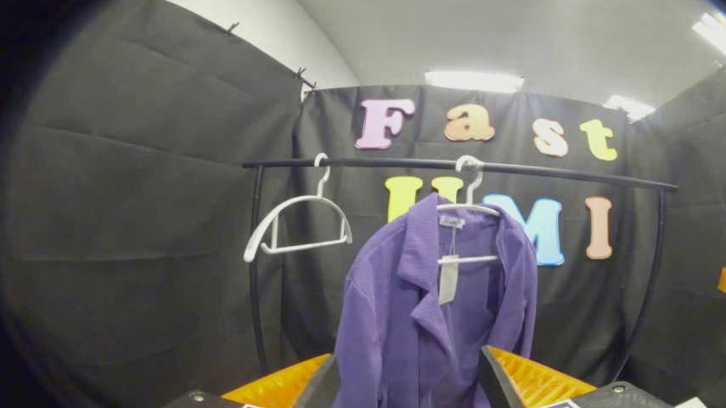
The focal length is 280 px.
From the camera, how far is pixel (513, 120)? 108.5 centimetres.
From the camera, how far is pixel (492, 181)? 102.7 centimetres.
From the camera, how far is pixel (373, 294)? 30.3 centimetres.
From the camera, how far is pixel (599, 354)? 69.4 centimetres.
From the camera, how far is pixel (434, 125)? 120.0 centimetres.
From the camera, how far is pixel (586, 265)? 80.0 centimetres.
